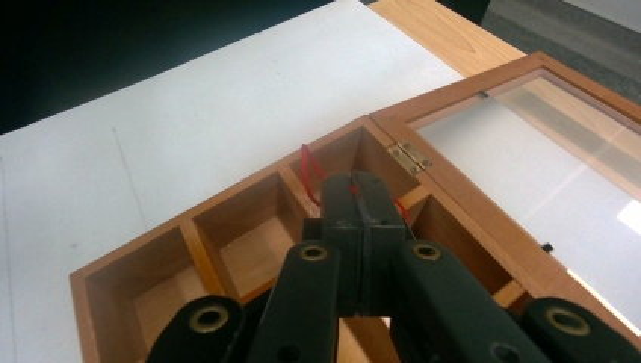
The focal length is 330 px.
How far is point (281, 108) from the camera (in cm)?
29.6
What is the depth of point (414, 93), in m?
0.30
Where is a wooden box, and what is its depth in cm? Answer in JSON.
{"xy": [513, 268], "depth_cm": 15.6}
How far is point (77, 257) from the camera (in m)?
0.23
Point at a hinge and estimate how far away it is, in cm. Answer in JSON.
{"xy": [401, 150], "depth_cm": 19.9}
